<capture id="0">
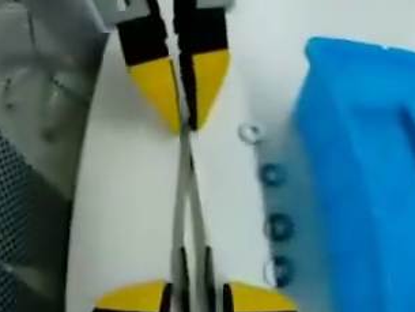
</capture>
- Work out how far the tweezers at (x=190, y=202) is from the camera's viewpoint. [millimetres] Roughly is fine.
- 149 millimetres
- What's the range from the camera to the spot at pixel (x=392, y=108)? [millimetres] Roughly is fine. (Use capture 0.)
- 185 millimetres
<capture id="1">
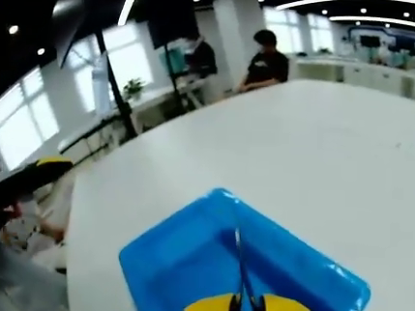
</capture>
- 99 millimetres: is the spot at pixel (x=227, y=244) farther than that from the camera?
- yes
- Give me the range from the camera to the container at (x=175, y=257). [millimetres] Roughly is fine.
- 190 millimetres
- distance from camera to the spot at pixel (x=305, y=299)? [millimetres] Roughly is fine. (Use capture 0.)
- 126 millimetres
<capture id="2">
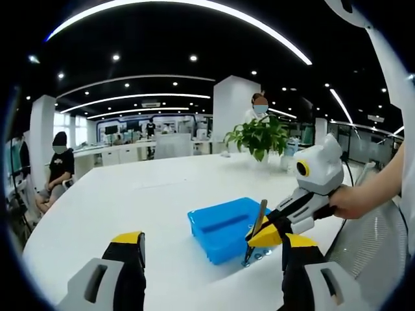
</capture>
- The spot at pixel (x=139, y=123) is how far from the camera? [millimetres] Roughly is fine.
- 4455 millimetres
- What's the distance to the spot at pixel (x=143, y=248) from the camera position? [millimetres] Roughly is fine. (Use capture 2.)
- 84 millimetres
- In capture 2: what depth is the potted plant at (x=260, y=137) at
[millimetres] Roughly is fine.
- 660 millimetres
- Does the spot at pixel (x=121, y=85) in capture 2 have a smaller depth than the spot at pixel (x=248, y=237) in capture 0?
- no
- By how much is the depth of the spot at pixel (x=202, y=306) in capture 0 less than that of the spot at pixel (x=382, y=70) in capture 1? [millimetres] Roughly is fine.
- 1419 millimetres
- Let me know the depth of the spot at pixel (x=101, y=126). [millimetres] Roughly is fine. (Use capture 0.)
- 168 millimetres
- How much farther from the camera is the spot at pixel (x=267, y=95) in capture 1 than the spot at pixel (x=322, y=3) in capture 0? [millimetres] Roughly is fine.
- 513 millimetres
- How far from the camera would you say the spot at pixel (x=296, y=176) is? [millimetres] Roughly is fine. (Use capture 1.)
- 275 millimetres
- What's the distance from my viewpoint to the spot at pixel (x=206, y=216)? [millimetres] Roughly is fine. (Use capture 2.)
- 294 millimetres
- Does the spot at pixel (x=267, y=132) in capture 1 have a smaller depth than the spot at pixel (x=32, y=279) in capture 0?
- no
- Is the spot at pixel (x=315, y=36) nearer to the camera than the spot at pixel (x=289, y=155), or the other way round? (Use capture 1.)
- the spot at pixel (x=289, y=155)
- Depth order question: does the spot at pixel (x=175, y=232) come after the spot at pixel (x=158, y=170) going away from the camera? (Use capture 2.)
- no
